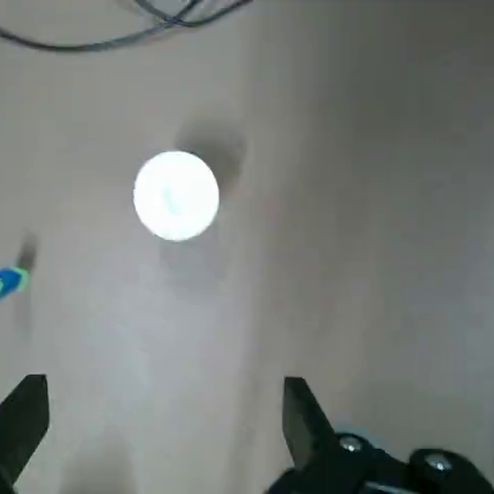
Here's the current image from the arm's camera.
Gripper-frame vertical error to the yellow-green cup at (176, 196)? 7.5 centimetres up
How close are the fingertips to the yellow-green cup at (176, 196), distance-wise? 20.4 centimetres
